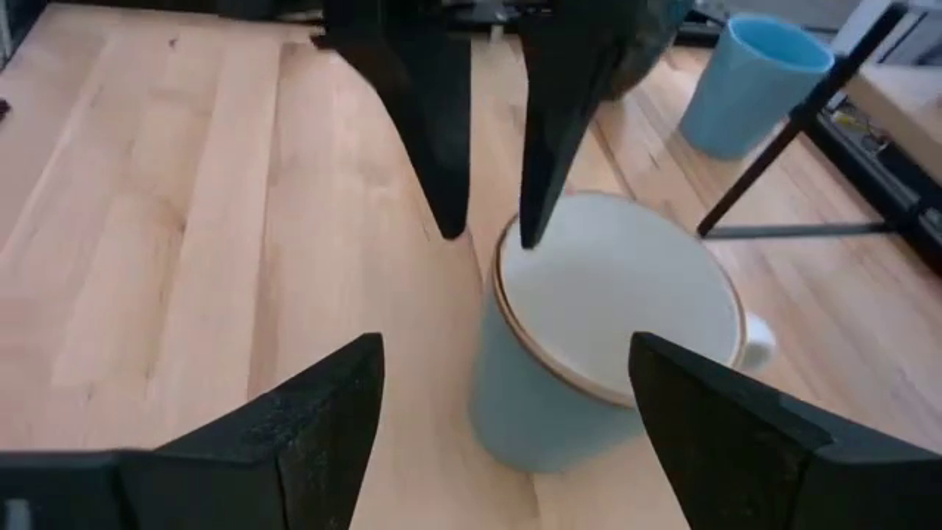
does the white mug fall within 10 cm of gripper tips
yes
